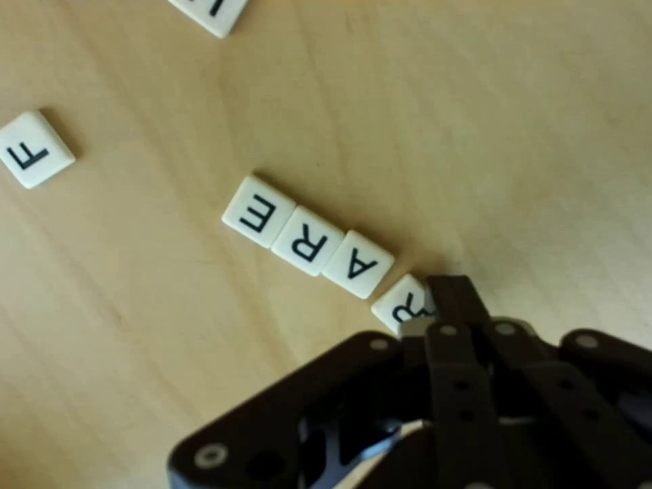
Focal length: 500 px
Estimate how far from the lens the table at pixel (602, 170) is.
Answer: approx. 15.0 centimetres
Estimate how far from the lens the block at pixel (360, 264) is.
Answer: approx. 16.4 centimetres
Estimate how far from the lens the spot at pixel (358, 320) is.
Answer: approx. 17.6 centimetres
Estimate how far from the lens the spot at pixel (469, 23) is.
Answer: approx. 14.0 centimetres
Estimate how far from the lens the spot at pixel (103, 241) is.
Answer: approx. 17.4 centimetres
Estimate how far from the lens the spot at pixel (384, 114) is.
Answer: approx. 15.1 centimetres
